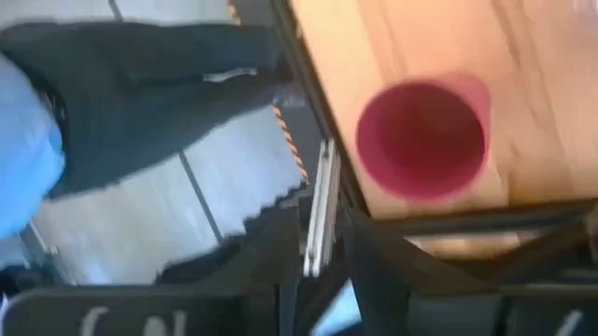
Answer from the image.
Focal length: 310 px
the red cup lateral offset from the gripper axis	3.2 in right
forward reach from fingertips to the red cup	3.6 in
